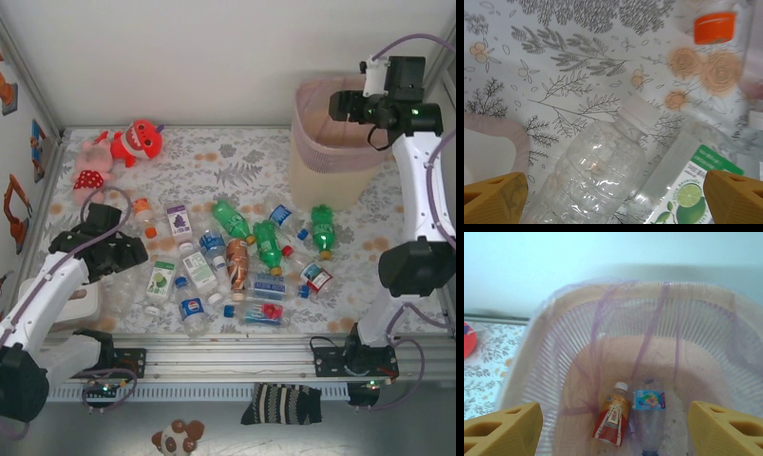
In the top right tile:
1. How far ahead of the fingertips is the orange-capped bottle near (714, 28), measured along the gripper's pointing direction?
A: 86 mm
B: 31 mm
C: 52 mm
A
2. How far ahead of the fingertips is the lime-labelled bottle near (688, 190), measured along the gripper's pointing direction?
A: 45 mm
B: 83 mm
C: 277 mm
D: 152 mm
A
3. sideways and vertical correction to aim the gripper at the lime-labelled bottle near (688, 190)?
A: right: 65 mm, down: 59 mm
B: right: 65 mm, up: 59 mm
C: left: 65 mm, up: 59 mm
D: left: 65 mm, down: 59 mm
A
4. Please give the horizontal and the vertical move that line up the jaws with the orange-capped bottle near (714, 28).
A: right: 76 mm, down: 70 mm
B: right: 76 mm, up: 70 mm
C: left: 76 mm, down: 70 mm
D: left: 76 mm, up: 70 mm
B
